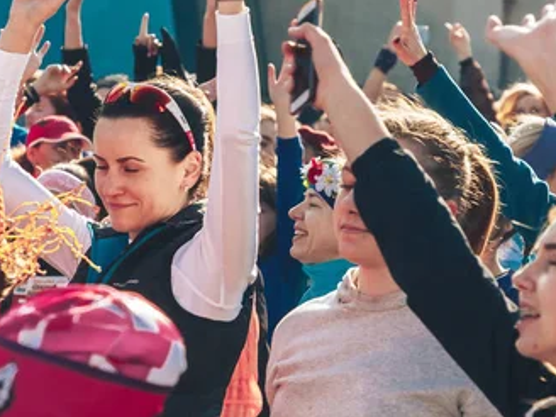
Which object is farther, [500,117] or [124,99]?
[500,117]

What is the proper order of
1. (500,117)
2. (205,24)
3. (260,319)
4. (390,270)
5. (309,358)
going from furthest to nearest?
(500,117) > (205,24) > (260,319) > (309,358) > (390,270)

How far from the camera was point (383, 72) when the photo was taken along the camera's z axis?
7939mm

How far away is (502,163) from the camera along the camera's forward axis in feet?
15.7

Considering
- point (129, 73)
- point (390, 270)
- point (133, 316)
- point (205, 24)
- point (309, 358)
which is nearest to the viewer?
point (133, 316)

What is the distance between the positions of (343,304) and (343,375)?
201 millimetres

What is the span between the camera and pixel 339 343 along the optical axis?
11.7 ft

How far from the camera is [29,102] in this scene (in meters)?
7.90

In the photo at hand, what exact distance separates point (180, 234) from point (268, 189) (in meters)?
1.72

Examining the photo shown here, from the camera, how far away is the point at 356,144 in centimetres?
302

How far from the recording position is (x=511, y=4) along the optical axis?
19231 mm

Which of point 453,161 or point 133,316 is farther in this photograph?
point 453,161

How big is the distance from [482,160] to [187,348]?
2.53 ft

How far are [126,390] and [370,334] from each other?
1.43 m

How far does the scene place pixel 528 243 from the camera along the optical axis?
17.1 feet

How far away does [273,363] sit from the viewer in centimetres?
371

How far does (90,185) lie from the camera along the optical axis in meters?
6.30

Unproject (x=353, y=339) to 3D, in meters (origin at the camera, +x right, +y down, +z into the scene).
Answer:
(0.16, 0.27, 3.54)

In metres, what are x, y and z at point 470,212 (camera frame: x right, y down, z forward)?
(0.42, 0.01, 3.72)

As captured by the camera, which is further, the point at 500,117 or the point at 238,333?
the point at 500,117

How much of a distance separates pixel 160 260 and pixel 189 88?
61 cm

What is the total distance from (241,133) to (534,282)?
0.97 metres

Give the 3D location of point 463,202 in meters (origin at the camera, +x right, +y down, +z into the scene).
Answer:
(0.40, -0.01, 3.70)
